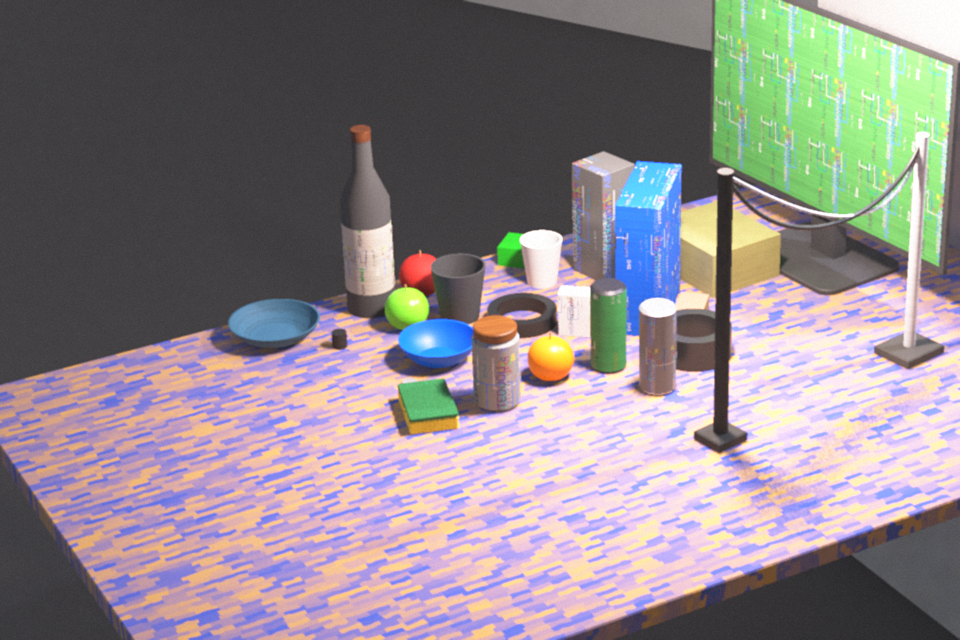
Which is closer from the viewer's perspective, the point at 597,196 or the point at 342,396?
the point at 342,396

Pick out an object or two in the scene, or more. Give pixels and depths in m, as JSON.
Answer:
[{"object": "can", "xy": [608, 325], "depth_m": 3.119}, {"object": "bowl", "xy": [274, 322], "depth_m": 3.331}]

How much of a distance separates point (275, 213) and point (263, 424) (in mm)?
2443

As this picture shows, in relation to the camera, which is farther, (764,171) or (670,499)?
(764,171)

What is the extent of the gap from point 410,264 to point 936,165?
81.8 centimetres

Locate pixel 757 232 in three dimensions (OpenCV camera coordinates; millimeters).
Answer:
(437, -138, 3398)

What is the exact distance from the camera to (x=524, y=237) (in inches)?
134.44

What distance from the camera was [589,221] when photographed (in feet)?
11.142

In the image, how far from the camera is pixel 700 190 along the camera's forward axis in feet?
18.030

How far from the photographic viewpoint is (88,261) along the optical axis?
206.51 inches

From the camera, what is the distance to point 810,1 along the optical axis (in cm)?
612.5

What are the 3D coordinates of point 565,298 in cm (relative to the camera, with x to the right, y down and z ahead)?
(12.8, -3.2, 323.9)

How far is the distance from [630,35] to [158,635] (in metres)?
4.197

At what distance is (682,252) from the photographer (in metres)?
3.400

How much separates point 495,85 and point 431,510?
3483 mm

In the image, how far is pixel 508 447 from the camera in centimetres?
298.2

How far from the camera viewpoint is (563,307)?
3.247 metres

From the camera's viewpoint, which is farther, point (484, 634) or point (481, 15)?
point (481, 15)
